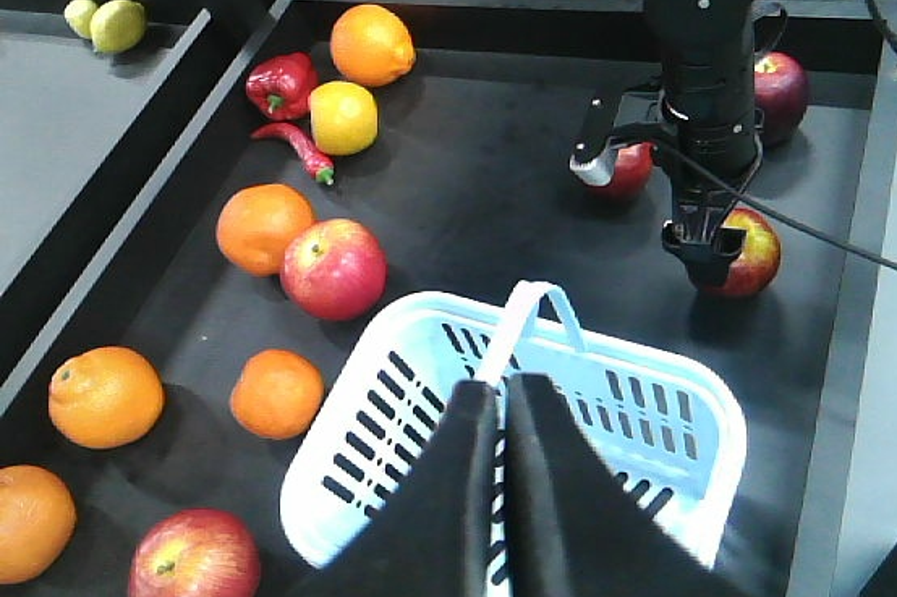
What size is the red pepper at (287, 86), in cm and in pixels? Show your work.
Real size ~ 8.5 cm
Endpoints: (247, 95), (318, 80)
Size in pixels = sqrt((318 - 247)**2 + (95 - 80)**2) = 73 px
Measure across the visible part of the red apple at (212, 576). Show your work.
Real size ~ 9.4 cm
Endpoints: (130, 576), (259, 576)
Size in pixels = 259 - 130 = 129 px
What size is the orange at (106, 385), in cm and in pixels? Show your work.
Real size ~ 9.0 cm
Endpoints: (106, 347), (106, 447)
Size in pixels = 447 - 347 = 100 px
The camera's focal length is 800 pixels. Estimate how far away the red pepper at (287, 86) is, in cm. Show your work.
Depth = focal length * real size / size in pixels = 800 * 8.5 / 73 = 93.2 cm
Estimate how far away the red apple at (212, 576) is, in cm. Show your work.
Depth = focal length * real size / size in pixels = 800 * 9.4 / 129 = 58.3 cm
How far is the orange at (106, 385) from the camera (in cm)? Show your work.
Depth = focal length * real size / size in pixels = 800 * 9.0 / 100 = 72.0 cm
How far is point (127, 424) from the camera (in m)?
0.726
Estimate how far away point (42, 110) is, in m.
1.152
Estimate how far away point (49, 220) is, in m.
0.890
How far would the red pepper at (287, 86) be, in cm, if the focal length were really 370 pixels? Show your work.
Depth = focal length * real size / size in pixels = 370 * 8.5 / 73 = 43.1 cm
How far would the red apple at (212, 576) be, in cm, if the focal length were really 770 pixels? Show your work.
Depth = focal length * real size / size in pixels = 770 * 9.4 / 129 = 56.1 cm
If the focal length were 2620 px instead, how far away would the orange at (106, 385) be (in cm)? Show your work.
Depth = focal length * real size / size in pixels = 2620 * 9.0 / 100 = 235.8 cm
